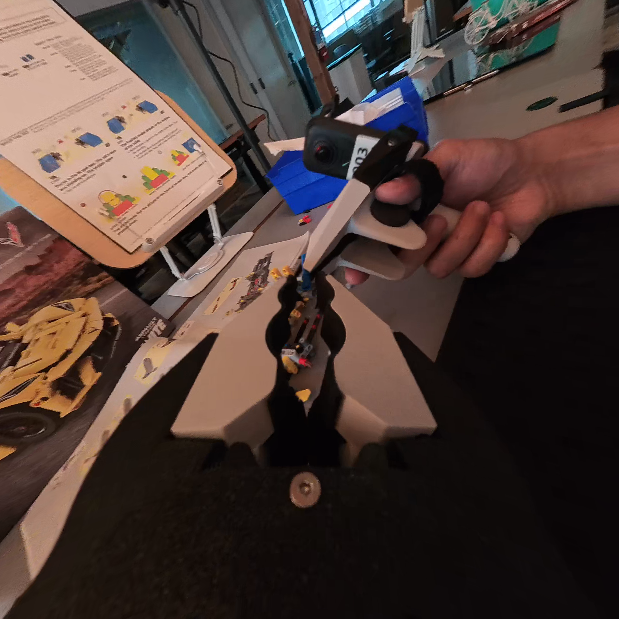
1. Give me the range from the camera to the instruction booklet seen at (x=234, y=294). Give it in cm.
approximately 46.1 cm
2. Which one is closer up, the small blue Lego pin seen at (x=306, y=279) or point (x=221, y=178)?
the small blue Lego pin seen at (x=306, y=279)
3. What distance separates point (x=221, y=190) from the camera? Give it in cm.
approximately 54.7 cm
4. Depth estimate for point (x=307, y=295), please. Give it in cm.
approximately 33.3 cm
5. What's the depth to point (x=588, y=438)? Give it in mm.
approximately 126 mm
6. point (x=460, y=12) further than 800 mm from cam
yes
